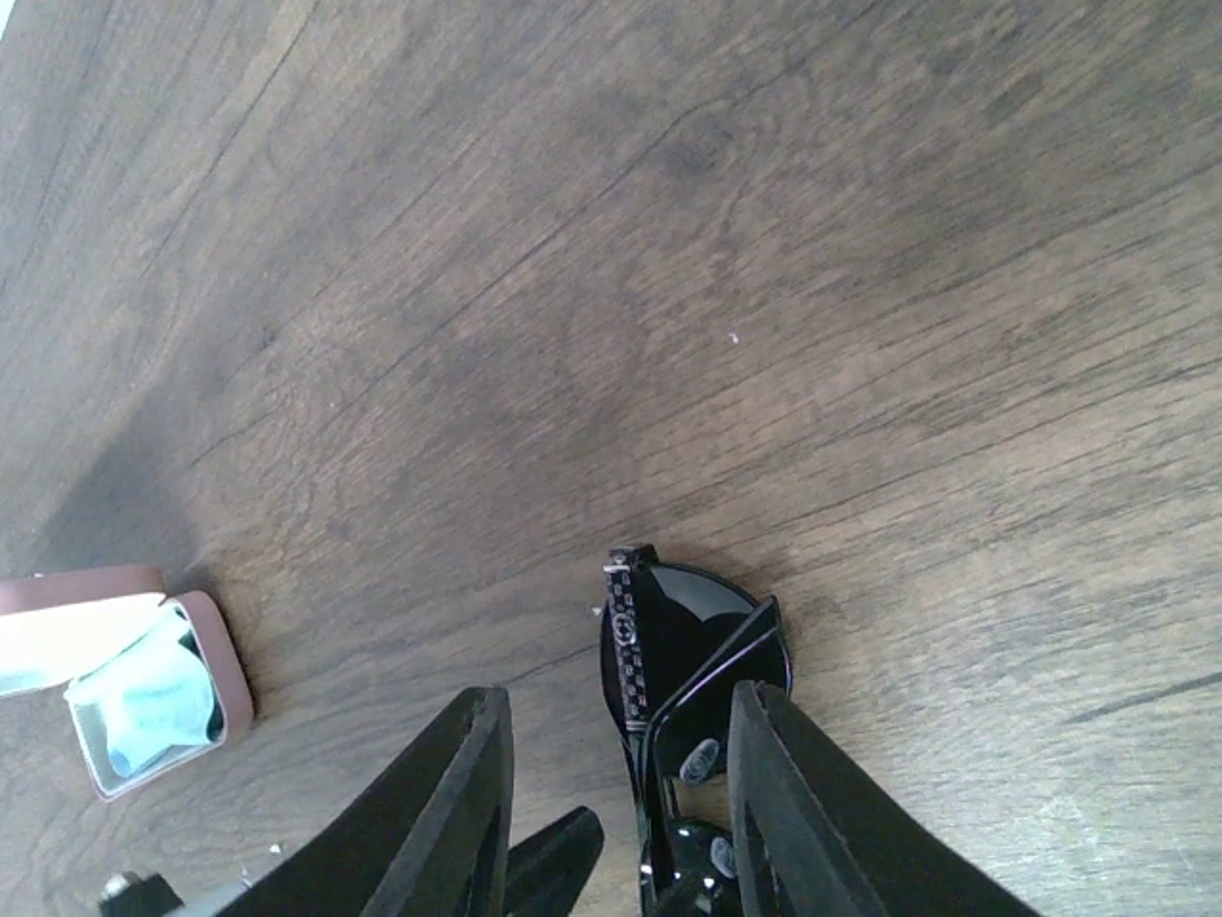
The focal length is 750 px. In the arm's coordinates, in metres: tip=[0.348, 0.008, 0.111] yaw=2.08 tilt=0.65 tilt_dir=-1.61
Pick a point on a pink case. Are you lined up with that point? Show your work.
Pink case: pixel (107, 606)
Going straight down, the gripper lands at: (846, 563)
Gap right in the image ≈ -0.295 m
Gap up in the image ≈ -0.052 m
Image right, in the arm's axes = (cos(yaw), sin(yaw)) = (cos(2.08), sin(2.08)) = (-0.487, 0.873)
Image up, in the arm's axes = (-sin(yaw), cos(yaw)) = (-0.873, -0.487)
Move = gap right × image right + gap up × image up = -0.295 × (-0.487, 0.873) + (-0.052) × (-0.873, -0.487) = (0.189, -0.232) m
Goal = tip + move = (0.348, 0.008) + (0.189, -0.232) = (0.537, -0.224) m
Distance to move = √(0.189² + (-0.232)²) = 0.299 m
Lined up (within 0.02 m)? 0.299 ≥ 0.02, so no
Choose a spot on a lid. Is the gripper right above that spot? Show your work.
Lid: pixel (65, 621)
Going straight down, the gripper lands at: (846, 563)
Gap right in the image ≈ -0.306 m
Gap up in the image ≈ -0.057 m
Image right, in the arm's axes = (cos(yaw), sin(yaw)) = (cos(2.08), sin(2.08)) = (-0.487, 0.873)
Image up, in the arm's axes = (-sin(yaw), cos(yaw)) = (-0.873, -0.487)
Move = gap right × image right + gap up × image up = -0.306 × (-0.487, 0.873) + (-0.057) × (-0.873, -0.487) = (0.199, -0.239) m
Goal = tip + move = (0.348, 0.008) + (0.199, -0.239) = (0.547, -0.231) m
Distance to move = √(0.199² + (-0.239)²) = 0.311 m
Lined up (within 0.02 m)? 0.311 ≥ 0.02, so no
